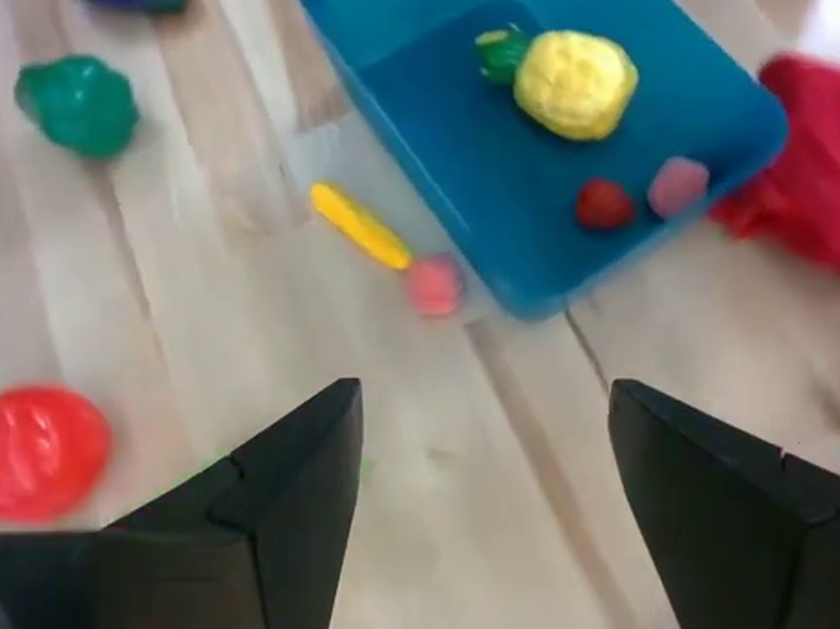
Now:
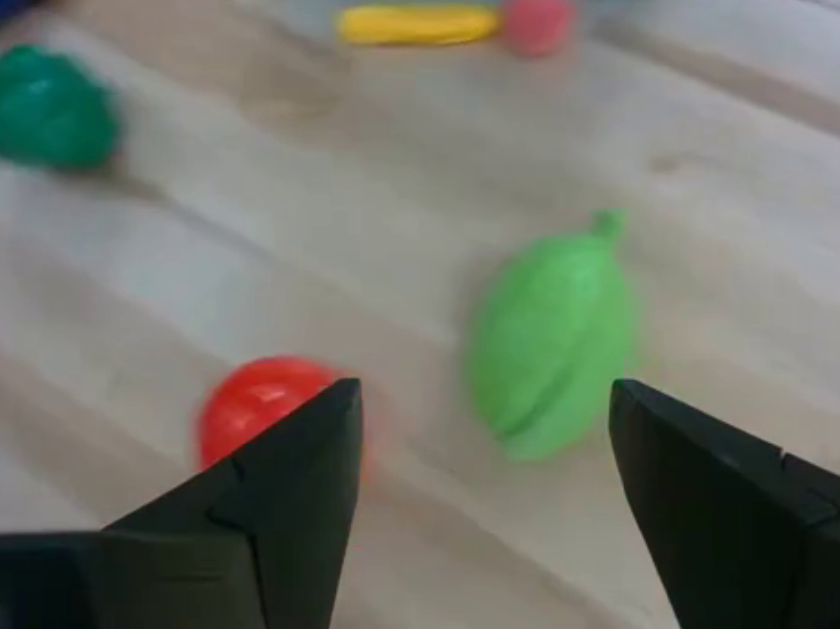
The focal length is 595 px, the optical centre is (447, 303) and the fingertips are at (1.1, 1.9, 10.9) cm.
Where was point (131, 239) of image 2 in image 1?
[74, 227]
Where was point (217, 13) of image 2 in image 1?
[253, 119]
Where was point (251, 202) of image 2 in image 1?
[166, 264]
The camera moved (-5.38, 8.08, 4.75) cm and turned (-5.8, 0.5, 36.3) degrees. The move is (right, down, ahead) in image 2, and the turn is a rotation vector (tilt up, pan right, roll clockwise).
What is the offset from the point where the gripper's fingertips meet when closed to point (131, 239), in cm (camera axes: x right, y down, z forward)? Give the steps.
Match in image 1: (74, 227)
Lens distortion: small
Corrected for the turn = (74, 227) rotated by (5.8, -0.5, -36.3) degrees = (77, 408)
Parallax in y = 408 − 239 = 169 px
Pixels from centre = 408 − 303 = 105 px
Depth = (focal length × move down − pixels from centre × move ahead) ÷ parallax = (595 × 8.08 − 105 × 4.75) ÷ 169 = (4807.6 − 498.75) ÷ 169 = 4308.85 ÷ 169 = 25.5 cm
Right of the camera = (x − centre x) × depth ÷ focal length = (131 − 447) × 25.5 ÷ 595 = -13.5 cm
Down from the camera = (y − centre y) × depth ÷ focal length = (239 − 303) × 25.5 ÷ 595 = -2.7 cm
From the fingertips = (right, down, depth) − fingertips = (-13.5, -2.7, 25.5) − (1.1, 1.9, 10.9) = (-14.6, -4.6, 14.6) cm
Between the fingers? no
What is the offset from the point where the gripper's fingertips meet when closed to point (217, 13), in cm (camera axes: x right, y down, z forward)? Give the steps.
Match in image 1: (253, 119)
Lens distortion: small
Corrected for the turn = (253, 119) rotated by (5.8, -0.5, -36.3) degrees = (151, 213)
Parallax in y = 213 − 13 = 200 px
Pixels from centre = 213 − 303 = -90 px
Depth = (focal length × move down − pixels from centre × move ahead) ÷ parallax = (595 × 8.08 − (-90) × 4.75) ÷ 200 = (4807.6 − (-427.5)) ÷ 200 = 5235.1 ÷ 200 = 26.2 cm
Right of the camera = (x − centre x) × depth ÷ focal length = (217 − 447) × 26.2 ÷ 595 = -10.1 cm
Down from the camera = (y − centre y) × depth ÷ focal length = (13 − 303) × 26.2 ÷ 595 = -12.8 cm
From the fingertips = (right, down, depth) − fingertips = (-10.1, -12.8, 26.2) − (1.1, 1.9, 10.9) = (-11.2, -14.7, 15.3) cm
Between the fingers? no
